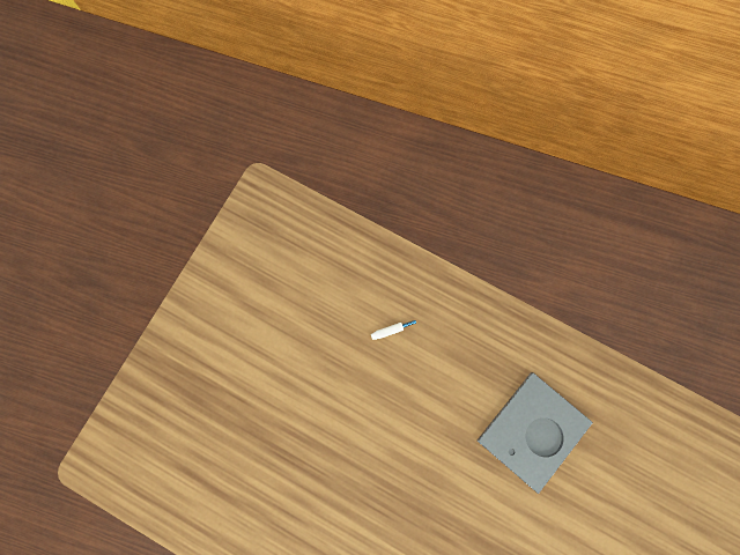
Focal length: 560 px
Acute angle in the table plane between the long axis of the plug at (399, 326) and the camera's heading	72°
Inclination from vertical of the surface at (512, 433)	90°
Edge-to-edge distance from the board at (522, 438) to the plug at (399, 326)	0.112 metres
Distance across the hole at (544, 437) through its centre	0.035 metres
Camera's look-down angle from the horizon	79°
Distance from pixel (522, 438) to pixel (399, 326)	0.151 metres
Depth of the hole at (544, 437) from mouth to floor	0.007 metres
